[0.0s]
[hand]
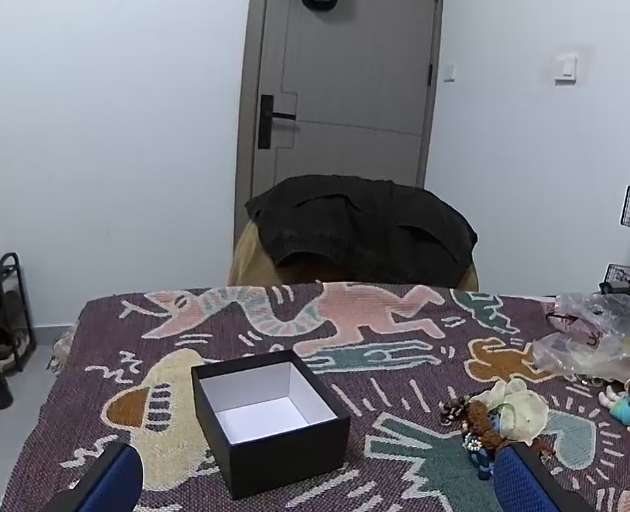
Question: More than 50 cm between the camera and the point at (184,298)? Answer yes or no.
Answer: Yes

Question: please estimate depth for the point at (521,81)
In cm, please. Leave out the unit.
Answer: 129.8

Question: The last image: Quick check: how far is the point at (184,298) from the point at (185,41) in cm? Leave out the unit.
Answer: 140.3

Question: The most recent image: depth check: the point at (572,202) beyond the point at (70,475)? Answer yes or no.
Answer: Yes

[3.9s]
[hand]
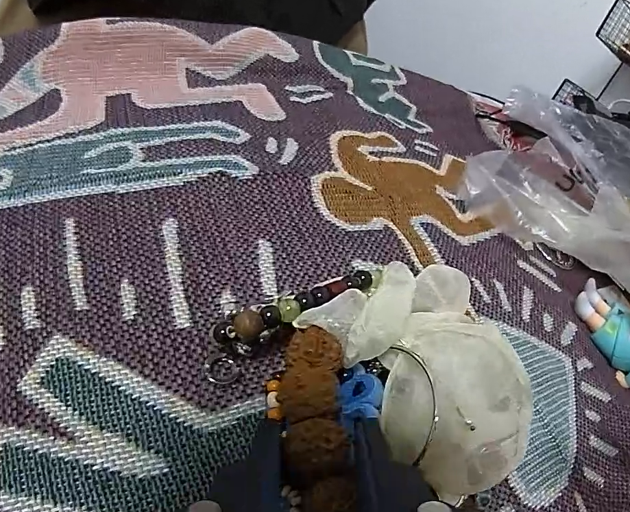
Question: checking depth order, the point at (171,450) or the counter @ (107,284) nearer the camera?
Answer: point at (171,450)

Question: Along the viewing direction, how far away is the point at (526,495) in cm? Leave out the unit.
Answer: 14.9

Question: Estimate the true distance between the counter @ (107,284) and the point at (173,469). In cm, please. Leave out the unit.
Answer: 8.2

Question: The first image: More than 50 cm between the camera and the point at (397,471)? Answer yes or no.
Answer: No

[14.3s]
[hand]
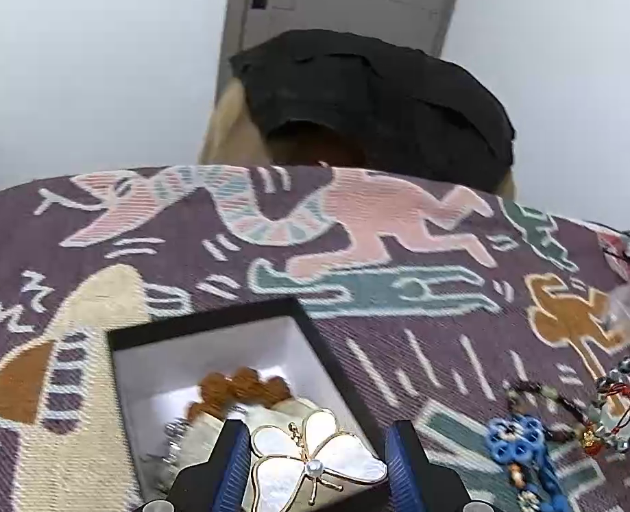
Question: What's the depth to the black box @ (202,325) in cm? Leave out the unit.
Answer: 20.9

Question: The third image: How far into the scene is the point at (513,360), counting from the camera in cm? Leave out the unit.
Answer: 30.5

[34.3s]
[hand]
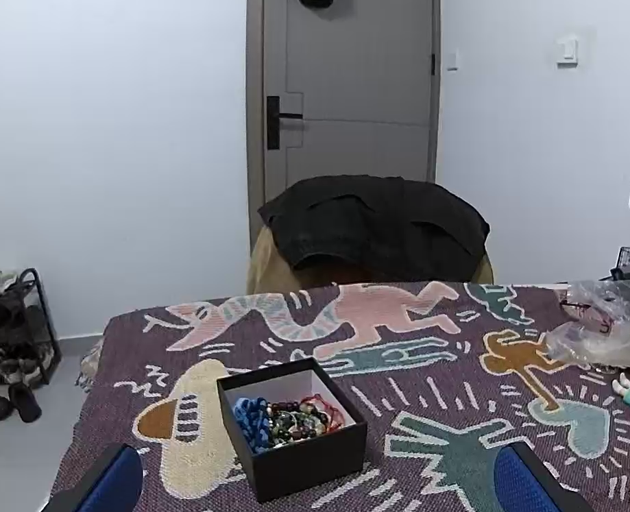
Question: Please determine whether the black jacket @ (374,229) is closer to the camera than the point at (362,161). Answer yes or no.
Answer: Yes

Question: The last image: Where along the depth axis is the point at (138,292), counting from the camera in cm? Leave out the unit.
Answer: 182.5

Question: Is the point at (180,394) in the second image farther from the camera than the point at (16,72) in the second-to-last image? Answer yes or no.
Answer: No

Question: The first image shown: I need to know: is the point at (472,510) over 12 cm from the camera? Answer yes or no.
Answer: Yes

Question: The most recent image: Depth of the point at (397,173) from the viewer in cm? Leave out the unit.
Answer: 196.0

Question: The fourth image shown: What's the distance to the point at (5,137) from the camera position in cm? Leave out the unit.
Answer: 144.7

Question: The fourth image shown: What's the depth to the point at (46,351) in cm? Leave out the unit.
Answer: 166.8

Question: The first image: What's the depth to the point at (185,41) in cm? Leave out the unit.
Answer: 154.7

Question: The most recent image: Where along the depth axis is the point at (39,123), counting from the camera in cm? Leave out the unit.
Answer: 148.2

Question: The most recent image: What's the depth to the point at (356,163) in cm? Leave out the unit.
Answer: 189.7

